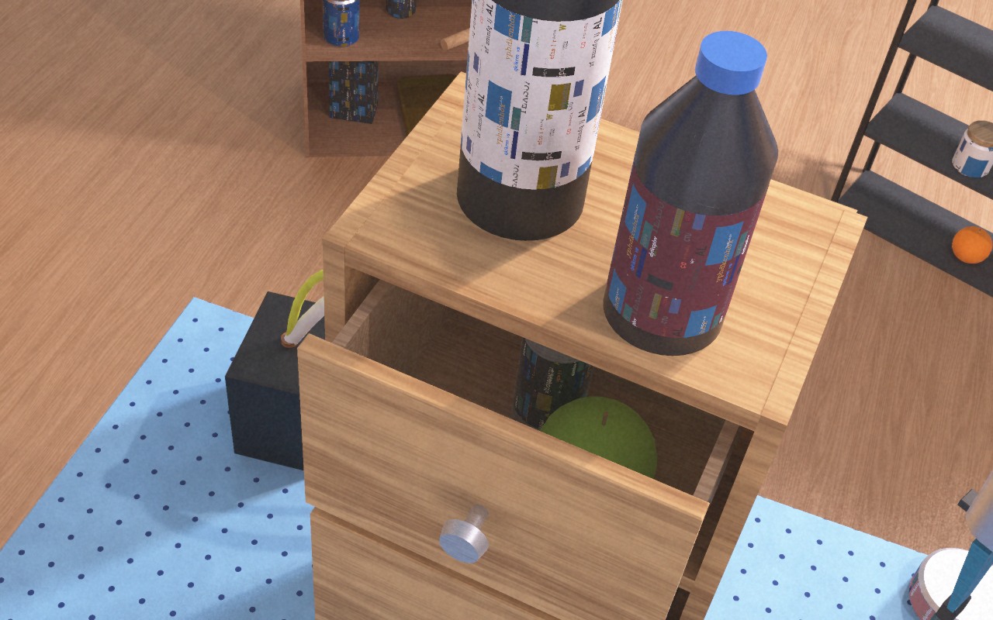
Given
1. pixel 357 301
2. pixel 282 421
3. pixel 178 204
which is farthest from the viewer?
pixel 178 204

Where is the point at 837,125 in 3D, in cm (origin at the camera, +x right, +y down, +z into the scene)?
(80.9, -43.9, 296.1)

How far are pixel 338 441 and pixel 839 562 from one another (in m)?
0.663

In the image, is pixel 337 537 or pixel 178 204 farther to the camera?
pixel 178 204

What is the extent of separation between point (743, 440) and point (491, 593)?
0.673ft

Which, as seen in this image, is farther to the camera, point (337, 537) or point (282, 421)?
point (282, 421)

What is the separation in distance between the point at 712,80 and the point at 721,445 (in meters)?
0.220

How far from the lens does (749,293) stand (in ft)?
2.301

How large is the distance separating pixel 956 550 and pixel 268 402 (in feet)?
2.168

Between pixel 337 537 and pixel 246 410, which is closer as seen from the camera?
pixel 337 537

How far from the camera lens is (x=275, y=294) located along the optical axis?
1203mm

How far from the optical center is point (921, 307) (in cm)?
257.9

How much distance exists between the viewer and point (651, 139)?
58.7 centimetres

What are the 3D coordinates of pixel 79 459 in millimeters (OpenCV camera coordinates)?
(-403, 144, 1206)

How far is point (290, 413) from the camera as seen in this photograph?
1151 mm

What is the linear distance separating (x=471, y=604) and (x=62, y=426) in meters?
1.604

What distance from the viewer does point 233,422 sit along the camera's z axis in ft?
3.885

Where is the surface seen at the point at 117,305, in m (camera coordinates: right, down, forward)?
(-0.729, -0.008, 2.400)

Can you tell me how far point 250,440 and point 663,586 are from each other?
622mm

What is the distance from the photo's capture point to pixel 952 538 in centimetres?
220.3

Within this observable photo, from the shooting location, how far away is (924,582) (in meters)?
1.152

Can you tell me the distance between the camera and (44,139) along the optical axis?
269.6 cm

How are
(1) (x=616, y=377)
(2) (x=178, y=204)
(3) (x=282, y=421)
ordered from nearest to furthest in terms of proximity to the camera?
(1) (x=616, y=377)
(3) (x=282, y=421)
(2) (x=178, y=204)
